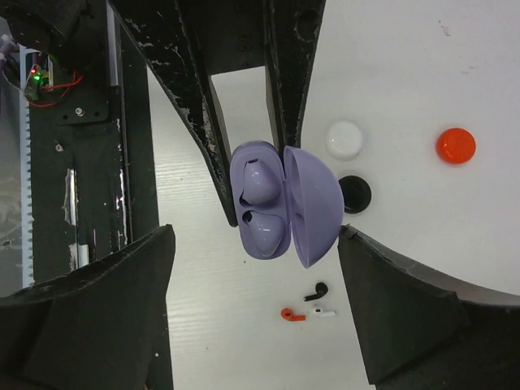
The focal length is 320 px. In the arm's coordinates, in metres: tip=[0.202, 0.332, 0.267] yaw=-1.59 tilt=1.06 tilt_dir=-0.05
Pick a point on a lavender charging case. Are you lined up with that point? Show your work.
Lavender charging case: pixel (296, 198)
Where the gripper would land, going straight down: (255, 231)
Error right in the image ~ 0.013 m
Error up in the image ~ 0.010 m
Image right, in the arm's axes = (cos(yaw), sin(yaw)) = (cos(-1.59), sin(-1.59)) = (-0.019, -1.000)
Image up, in the arm's axes = (-sin(yaw), cos(yaw)) = (1.000, -0.019)
Move = error right * image right + error up * image up = 0.013 * (-0.019, -1.000) + 0.010 * (1.000, -0.019) = (0.010, -0.013) m
Target = tip + move = (0.202, 0.332) + (0.010, -0.013) = (0.212, 0.319) m
Distance to move = sqrt(0.010**2 + (-0.013)**2) = 0.016 m
Lined up (within 0.02 m)? 0.016 < 0.02, so yes
